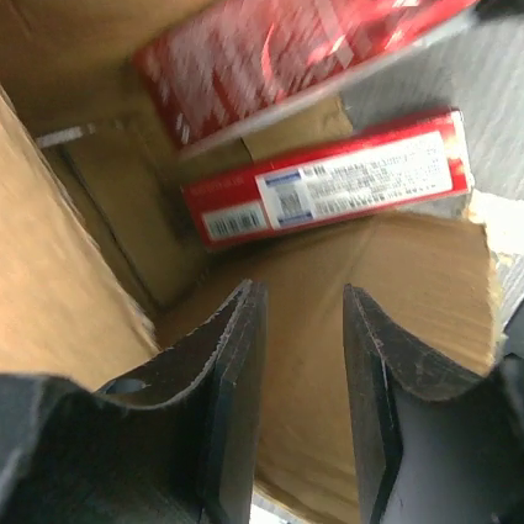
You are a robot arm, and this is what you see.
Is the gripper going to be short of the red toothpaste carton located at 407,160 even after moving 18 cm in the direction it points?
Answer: No.
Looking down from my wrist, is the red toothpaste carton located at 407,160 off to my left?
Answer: No.
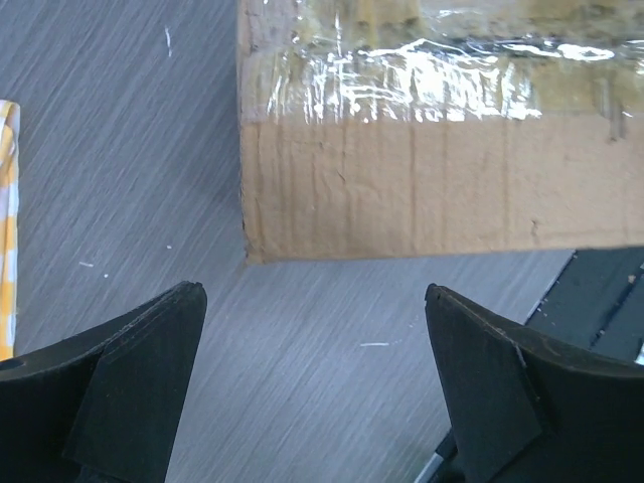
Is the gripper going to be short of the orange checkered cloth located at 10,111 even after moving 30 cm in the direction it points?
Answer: No.
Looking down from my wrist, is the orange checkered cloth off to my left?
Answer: Yes.
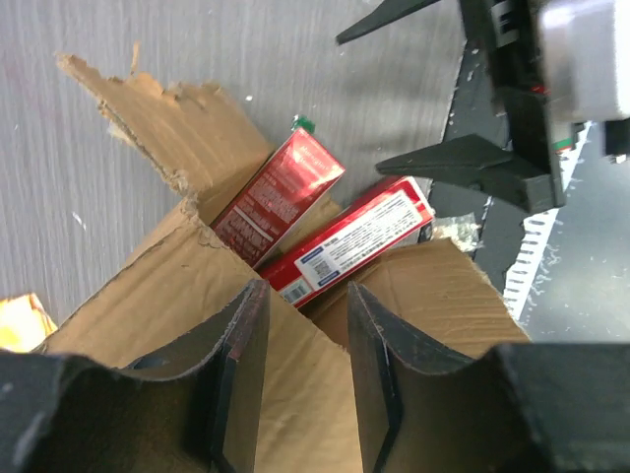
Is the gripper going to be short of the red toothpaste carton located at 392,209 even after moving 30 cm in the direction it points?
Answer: No.
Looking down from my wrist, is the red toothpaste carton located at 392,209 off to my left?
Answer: No.
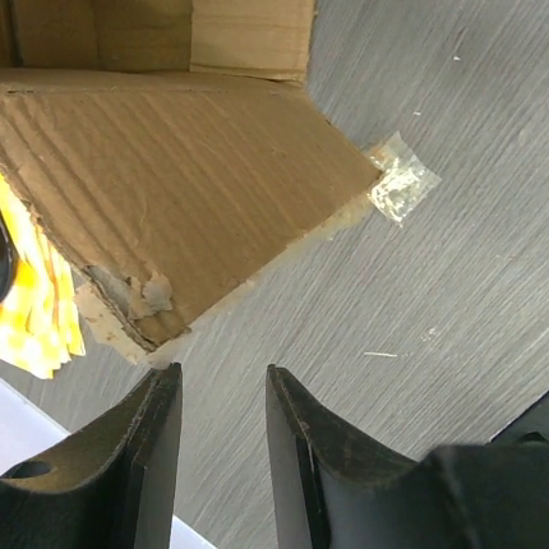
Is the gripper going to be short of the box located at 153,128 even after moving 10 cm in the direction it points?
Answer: No.
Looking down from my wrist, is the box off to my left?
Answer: Yes.
